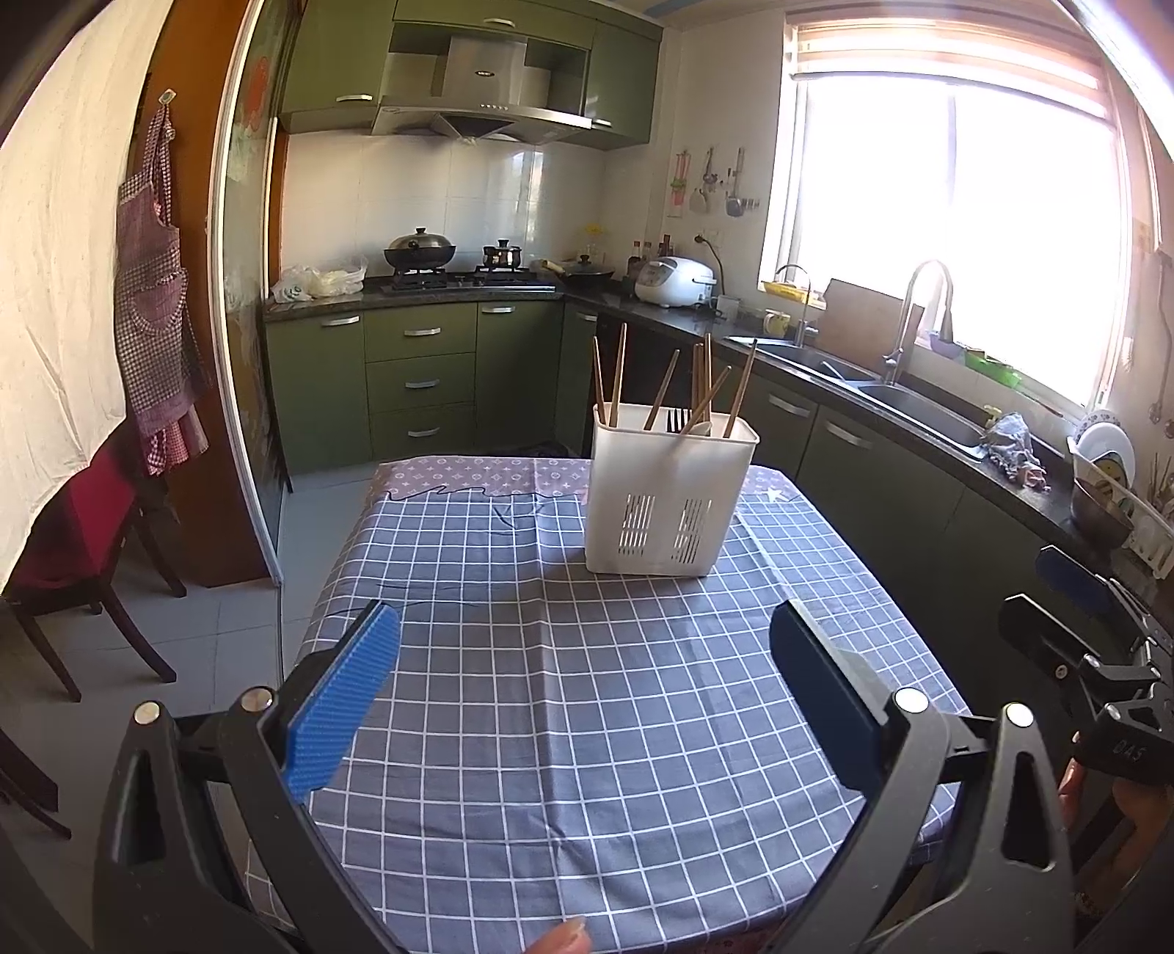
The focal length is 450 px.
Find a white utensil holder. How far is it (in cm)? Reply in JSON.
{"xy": [662, 494], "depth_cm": 39.3}
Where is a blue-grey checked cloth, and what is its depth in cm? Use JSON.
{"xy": [572, 740], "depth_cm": 28.1}
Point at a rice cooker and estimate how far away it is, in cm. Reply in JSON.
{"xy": [670, 282], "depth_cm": 164.8}
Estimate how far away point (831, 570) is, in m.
0.470
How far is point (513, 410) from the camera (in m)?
2.048
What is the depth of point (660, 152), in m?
1.802
